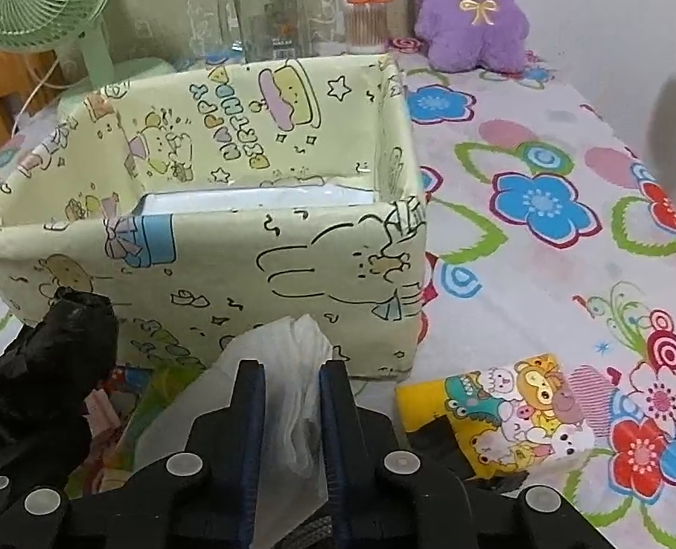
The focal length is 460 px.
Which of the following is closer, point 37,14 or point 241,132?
point 241,132

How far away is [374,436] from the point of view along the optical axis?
0.09 meters

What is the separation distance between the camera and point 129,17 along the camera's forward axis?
0.55 metres

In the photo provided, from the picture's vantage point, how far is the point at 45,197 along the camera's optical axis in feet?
0.67

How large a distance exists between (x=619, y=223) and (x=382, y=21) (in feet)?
1.25

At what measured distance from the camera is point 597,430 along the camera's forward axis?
0.18 meters

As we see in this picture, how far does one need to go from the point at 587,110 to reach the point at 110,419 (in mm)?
481

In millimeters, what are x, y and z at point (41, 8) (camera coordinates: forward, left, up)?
(338, 297, 274)

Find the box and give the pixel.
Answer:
(256, 200)

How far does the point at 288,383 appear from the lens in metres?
0.12

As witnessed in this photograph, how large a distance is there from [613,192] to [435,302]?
0.18 m

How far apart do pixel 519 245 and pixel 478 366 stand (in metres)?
0.09

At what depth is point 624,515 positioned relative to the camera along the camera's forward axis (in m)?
0.15

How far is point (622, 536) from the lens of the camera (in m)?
0.14

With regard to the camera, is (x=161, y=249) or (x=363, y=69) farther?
(x=363, y=69)

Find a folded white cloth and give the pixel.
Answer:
(286, 353)

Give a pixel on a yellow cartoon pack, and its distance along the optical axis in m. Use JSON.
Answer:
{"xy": [502, 405], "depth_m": 0.168}

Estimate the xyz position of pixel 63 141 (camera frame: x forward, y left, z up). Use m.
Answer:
(0.221, 0.156, 0.076)

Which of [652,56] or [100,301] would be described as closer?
[100,301]

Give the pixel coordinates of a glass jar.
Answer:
[267,10]

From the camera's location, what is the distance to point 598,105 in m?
0.64
